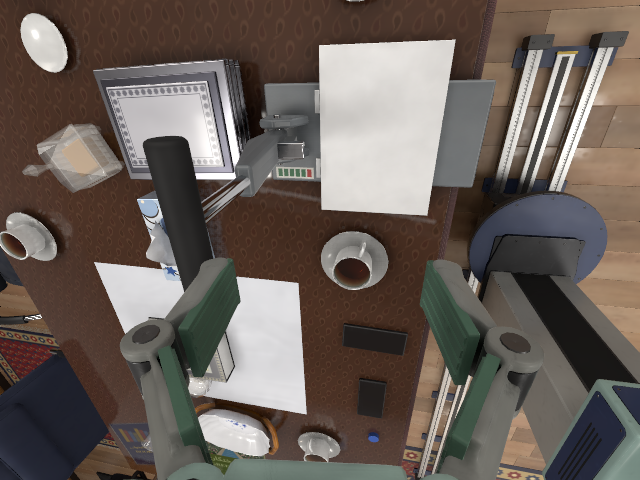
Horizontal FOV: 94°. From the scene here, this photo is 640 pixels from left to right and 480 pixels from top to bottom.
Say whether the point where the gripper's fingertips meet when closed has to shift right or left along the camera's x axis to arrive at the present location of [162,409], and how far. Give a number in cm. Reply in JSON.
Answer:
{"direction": "left", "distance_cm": 4.2}

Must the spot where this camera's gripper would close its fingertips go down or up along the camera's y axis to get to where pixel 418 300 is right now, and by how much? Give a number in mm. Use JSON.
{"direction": "down", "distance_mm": 112}

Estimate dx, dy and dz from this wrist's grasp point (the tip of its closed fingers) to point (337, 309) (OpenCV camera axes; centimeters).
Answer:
(3.8, 14.4, 57.9)

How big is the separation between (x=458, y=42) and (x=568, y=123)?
94.9cm

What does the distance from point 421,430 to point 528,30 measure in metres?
2.26

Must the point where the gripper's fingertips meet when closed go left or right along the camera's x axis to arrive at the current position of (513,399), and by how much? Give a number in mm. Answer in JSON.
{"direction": "right", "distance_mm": 48}

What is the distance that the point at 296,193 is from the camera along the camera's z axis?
0.60 meters

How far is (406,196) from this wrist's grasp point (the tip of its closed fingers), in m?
0.42

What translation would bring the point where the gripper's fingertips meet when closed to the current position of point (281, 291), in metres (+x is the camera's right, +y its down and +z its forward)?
(-0.096, 0.103, 0.586)

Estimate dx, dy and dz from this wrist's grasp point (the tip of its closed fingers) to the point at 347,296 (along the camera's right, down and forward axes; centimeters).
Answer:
(5.9, 10.9, 55.6)

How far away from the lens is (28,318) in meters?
1.24

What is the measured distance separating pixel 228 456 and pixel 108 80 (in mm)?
1282

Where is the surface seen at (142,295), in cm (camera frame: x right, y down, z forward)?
(-48.6, 15.2, 82.2)

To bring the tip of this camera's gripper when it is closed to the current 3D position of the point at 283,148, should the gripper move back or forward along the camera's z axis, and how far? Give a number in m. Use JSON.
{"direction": "forward", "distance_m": 0.263}

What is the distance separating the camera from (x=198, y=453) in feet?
0.23

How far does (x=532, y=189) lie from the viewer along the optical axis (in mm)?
1204

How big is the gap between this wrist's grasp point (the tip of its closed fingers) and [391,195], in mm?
421

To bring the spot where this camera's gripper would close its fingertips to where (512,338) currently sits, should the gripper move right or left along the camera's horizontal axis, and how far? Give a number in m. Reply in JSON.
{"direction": "right", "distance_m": 0.053}

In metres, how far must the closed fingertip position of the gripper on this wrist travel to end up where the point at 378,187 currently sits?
0.42

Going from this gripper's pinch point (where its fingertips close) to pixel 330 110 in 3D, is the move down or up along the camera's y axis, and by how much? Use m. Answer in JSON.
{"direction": "up", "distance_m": 0.228}
